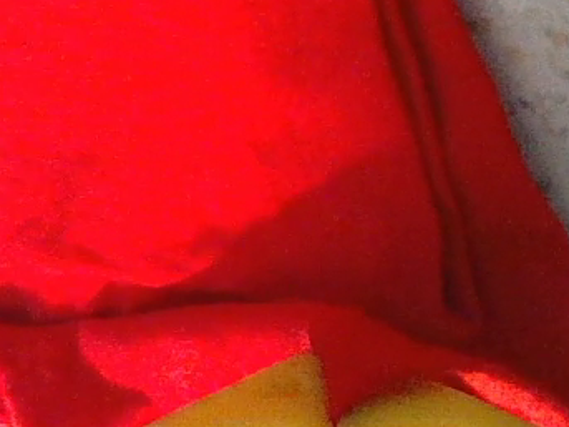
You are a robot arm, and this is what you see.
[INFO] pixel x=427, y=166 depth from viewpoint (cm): 9.7
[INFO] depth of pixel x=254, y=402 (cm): 7.9
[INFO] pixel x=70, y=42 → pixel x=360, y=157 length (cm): 6.3
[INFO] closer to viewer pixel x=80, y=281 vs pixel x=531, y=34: pixel x=531, y=34
